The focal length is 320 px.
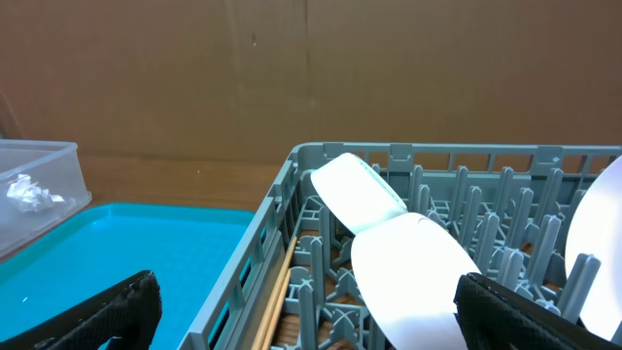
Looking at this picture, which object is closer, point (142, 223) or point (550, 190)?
point (550, 190)

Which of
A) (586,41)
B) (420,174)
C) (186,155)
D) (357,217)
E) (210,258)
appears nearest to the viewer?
(357,217)

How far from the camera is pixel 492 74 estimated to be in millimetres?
513

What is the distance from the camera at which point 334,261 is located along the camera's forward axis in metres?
0.354

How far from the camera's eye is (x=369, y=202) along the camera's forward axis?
0.990 feet

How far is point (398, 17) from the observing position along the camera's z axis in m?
0.510

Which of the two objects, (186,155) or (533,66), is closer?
(533,66)

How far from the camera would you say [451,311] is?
0.614 feet

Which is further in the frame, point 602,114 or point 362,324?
point 602,114

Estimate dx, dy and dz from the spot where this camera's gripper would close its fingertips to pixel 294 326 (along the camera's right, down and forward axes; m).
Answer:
(-0.012, 0.108, 0.199)

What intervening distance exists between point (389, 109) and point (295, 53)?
0.197 m

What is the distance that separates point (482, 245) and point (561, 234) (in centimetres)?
13.3

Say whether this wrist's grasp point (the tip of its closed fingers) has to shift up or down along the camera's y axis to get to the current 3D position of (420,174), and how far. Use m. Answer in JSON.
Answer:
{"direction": "up", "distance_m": 0.034}

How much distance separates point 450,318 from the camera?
0.611 ft

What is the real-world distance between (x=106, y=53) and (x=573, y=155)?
2.768 feet

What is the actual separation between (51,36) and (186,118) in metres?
0.344

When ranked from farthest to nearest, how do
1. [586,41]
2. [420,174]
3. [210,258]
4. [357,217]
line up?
[586,41], [420,174], [210,258], [357,217]

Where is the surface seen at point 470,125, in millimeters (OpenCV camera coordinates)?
(286, -84, 553)

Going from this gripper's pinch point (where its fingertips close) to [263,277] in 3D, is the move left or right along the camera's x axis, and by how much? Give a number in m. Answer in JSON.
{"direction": "left", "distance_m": 0.040}

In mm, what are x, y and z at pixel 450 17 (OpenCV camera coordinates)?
(224, -247, 494)

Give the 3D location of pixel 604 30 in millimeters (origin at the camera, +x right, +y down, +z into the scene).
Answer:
(432, -209, 458)

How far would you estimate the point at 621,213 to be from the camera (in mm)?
261

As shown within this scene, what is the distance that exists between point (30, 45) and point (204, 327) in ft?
2.794

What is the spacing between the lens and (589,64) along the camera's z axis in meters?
0.478

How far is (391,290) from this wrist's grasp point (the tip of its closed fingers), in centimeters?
12.5

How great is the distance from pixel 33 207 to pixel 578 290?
0.641m

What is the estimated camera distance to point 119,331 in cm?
7.6
